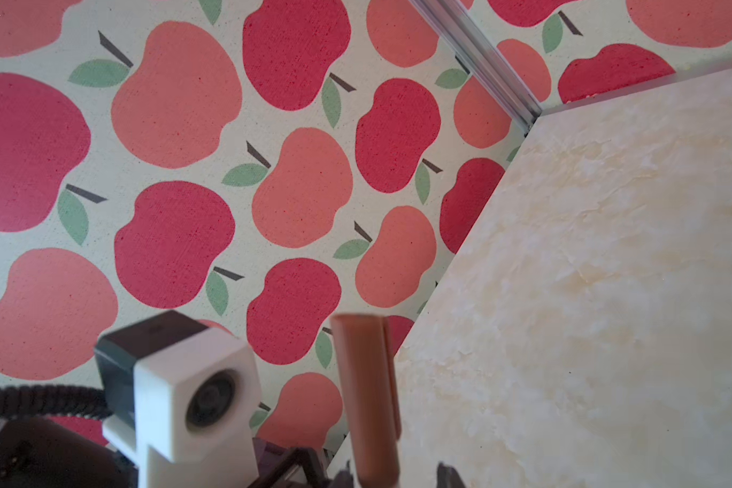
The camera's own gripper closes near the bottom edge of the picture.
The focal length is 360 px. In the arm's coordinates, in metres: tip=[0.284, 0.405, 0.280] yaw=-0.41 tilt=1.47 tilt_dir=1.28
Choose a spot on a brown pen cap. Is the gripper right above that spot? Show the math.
Brown pen cap: at (365, 370)
Where the gripper would land: (389, 486)
Offset right in the picture ≈ 0.022 m, after correcting for the viewing angle (in raw pixels, the point is left of the landing spot)
Offset up in the picture ≈ 0.007 m
Picture right, in the arm's axes = (cos(yaw), sin(yaw)) = (cos(-0.41), sin(-0.41)) = (0.917, -0.399)
Picture up, in the arm's axes = (-sin(yaw), cos(yaw)) = (0.399, 0.917)
Move = offset right · picture right + offset up · picture up = 0.022 · (0.917, -0.399) + 0.007 · (0.399, 0.917) = (0.023, -0.002) m
Goal = tip + move = (0.284, 0.405) + (0.023, -0.002) = (0.307, 0.403) m
Length of the move = √(0.023² + (-0.002)²) = 0.023 m
Lined up (within 0.02 m)? 0.023 ≥ 0.02, so no
